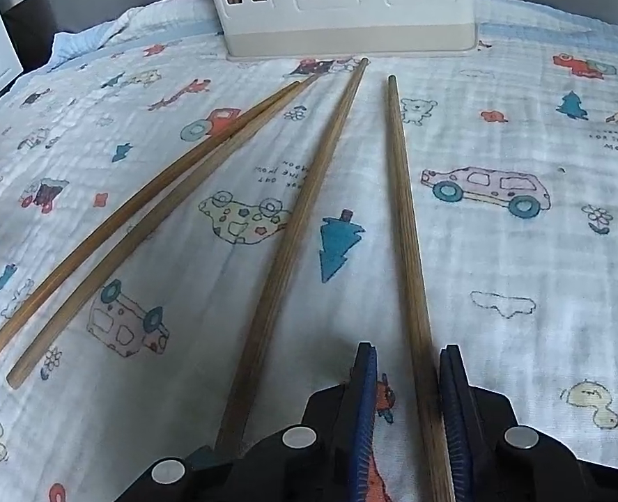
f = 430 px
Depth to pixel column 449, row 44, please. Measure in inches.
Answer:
Pixel column 449, row 44 has a depth from the camera of 9.8 inches.
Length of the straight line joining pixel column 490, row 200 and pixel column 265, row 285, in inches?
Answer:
A straight line from pixel column 490, row 200 to pixel column 265, row 285 would be 3.8 inches long.
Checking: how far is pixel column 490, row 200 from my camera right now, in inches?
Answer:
Pixel column 490, row 200 lies at roughly 6.4 inches from the camera.
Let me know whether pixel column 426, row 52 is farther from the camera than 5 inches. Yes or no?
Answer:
yes
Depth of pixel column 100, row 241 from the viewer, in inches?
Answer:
The range from the camera to pixel column 100, row 241 is 8.0 inches.
